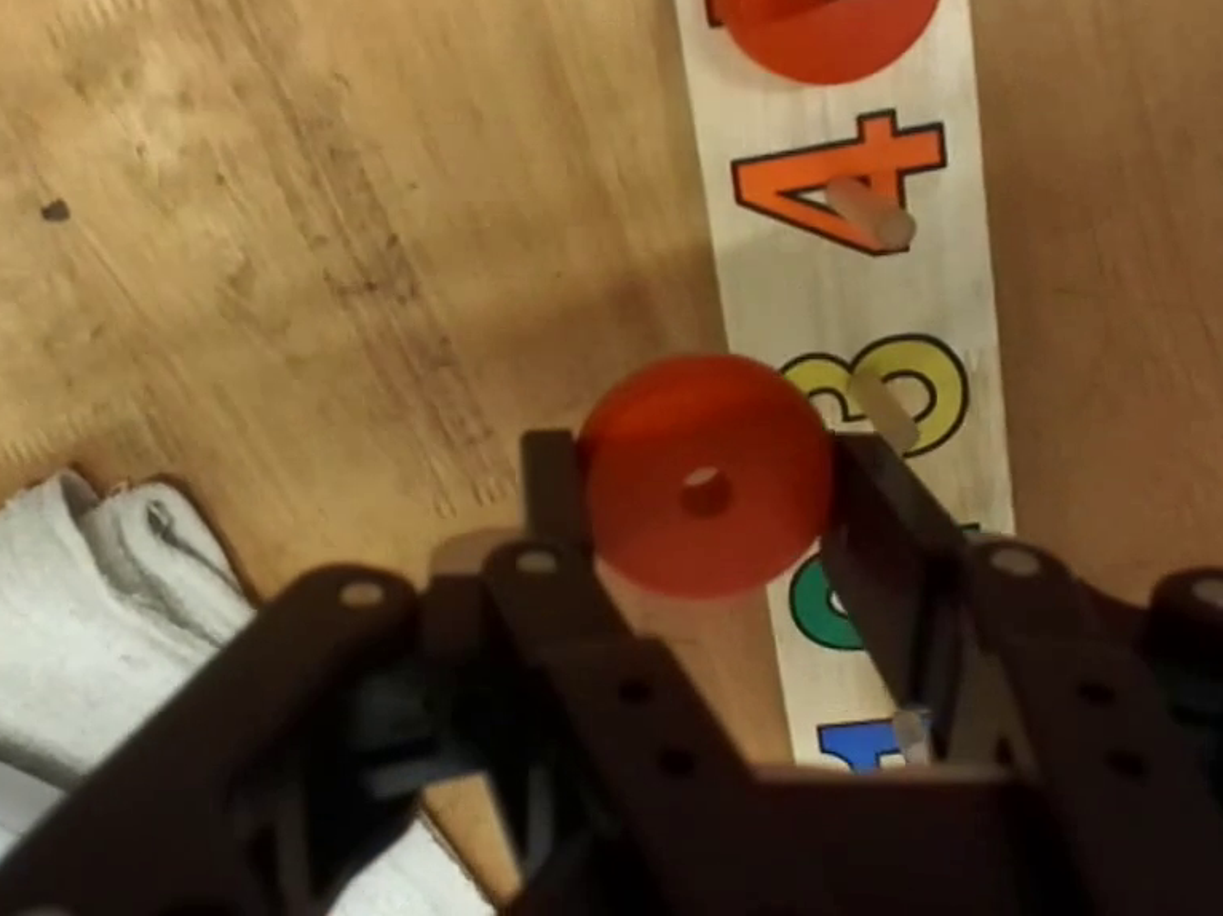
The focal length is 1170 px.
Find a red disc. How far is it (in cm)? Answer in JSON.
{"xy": [706, 431], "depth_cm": 16.2}
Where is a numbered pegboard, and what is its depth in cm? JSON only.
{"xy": [843, 294], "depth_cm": 24.9}
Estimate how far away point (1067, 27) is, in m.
0.230
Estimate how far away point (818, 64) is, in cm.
22.7
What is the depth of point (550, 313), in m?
0.257
